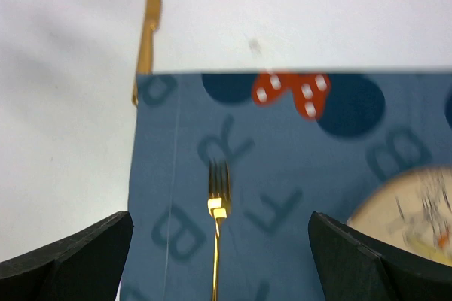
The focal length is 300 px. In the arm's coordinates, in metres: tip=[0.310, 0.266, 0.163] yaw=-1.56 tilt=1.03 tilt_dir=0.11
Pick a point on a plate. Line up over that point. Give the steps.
Plate: at (416, 215)
Where the gripper would land: (246, 222)
Offset right in the picture: about 0.158 m
Offset up in the picture: about 0.004 m
Picture right, in the arm's axes = (cos(yaw), sin(yaw)) = (cos(-1.56), sin(-1.56)) = (0.011, -1.000)
Picture up, in the arm's axes = (-sin(yaw), cos(yaw)) = (1.000, 0.011)
Move = offset right * picture right + offset up * picture up = 0.158 * (0.011, -1.000) + 0.004 * (1.000, 0.011) = (0.006, -0.158) m
New position = tip + move = (0.310, 0.266) + (0.006, -0.158) = (0.316, 0.108) m
Distance to move = sqrt(0.006^2 + (-0.158)^2) = 0.158 m
Lined up already (within 0.02 m)? 0.158 >= 0.02, so no
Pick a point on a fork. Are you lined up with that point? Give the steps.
Fork: at (217, 223)
Where the gripper would land: (246, 222)
Offset right in the picture: about -0.030 m
Offset up in the picture: about -0.002 m
Picture right, in the arm's axes = (cos(yaw), sin(yaw)) = (cos(-1.56), sin(-1.56)) = (0.011, -1.000)
Picture up, in the arm's axes = (-sin(yaw), cos(yaw)) = (1.000, 0.011)
Move = offset right * picture right + offset up * picture up = -0.030 * (0.011, -1.000) + (-0.002) * (1.000, 0.011) = (-0.002, 0.030) m
New position = tip + move = (0.310, 0.266) + (-0.002, 0.030) = (0.308, 0.296) m
Distance to move = sqrt((-0.002)^2 + 0.030^2) = 0.030 m
Lined up (within 0.02 m)? 0.030 >= 0.02, so no
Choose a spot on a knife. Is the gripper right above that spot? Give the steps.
Knife: at (147, 43)
Where the gripper would land: (246, 222)
Offset right in the picture: about -0.114 m
Offset up in the picture: about 0.213 m
Picture right, in the arm's axes = (cos(yaw), sin(yaw)) = (cos(-1.56), sin(-1.56)) = (0.011, -1.000)
Picture up, in the arm's axes = (-sin(yaw), cos(yaw)) = (1.000, 0.011)
Move = offset right * picture right + offset up * picture up = -0.114 * (0.011, -1.000) + 0.213 * (1.000, 0.011) = (0.212, 0.116) m
New position = tip + move = (0.310, 0.266) + (0.212, 0.116) = (0.522, 0.382) m
Distance to move = sqrt(0.212^2 + 0.116^2) = 0.242 m
Lined up (within 0.02 m)? 0.242 >= 0.02, so no
